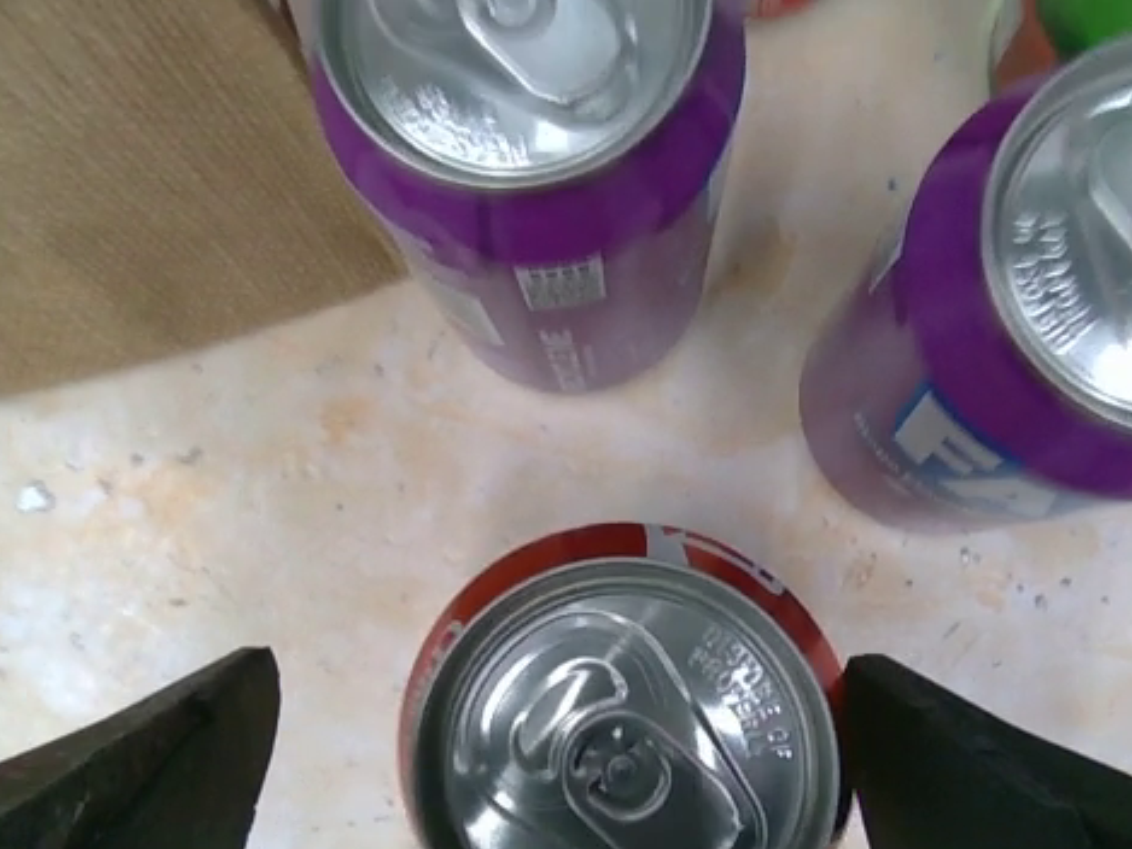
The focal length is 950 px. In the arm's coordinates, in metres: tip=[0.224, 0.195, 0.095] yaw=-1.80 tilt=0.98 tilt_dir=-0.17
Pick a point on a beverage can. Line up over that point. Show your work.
Beverage can: pixel (626, 797)
Going straight down, the gripper lands at: (562, 674)
Error right in the image ≈ 0.011 m
Error up in the image ≈ -0.015 m
Image right, in the arm's axes = (cos(yaw), sin(yaw)) = (cos(-1.80), sin(-1.80)) = (-0.227, -0.974)
Image up, in the arm's axes = (-sin(yaw), cos(yaw)) = (0.974, -0.227)
Move = error right × image right + error up × image up = 0.011 × (-0.227, -0.974) + (-0.015) × (0.974, -0.227) = (-0.017, -0.007) m
Target = tip + move = (0.224, 0.195) + (-0.017, -0.007) = (0.207, 0.188) m
Length of the move = √((-0.017)² + (-0.007)²) = 0.018 m
Lined up before the move (within 0.02 m)? 0.018 < 0.02, so yes
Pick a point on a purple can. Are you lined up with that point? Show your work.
Purple can: pixel (529, 114)
Going straight down, the gripper lands at: (562, 674)
Error right in the image ≈ -0.002 m
Error up in the image ≈ 0.074 m
Image right, in the arm's axes = (cos(yaw), sin(yaw)) = (cos(-1.80), sin(-1.80)) = (-0.227, -0.974)
Image up, in the arm's axes = (-sin(yaw), cos(yaw)) = (0.974, -0.227)
Move = error right × image right + error up × image up = -0.002 × (-0.227, -0.974) + 0.074 × (0.974, -0.227) = (0.073, -0.015) m
Target = tip + move = (0.224, 0.195) + (0.073, -0.015) = (0.297, 0.180) m
Length of the move = √(0.073² + (-0.015)²) = 0.075 m
Lined up (within 0.02 m)? 0.075 ≥ 0.02, so no
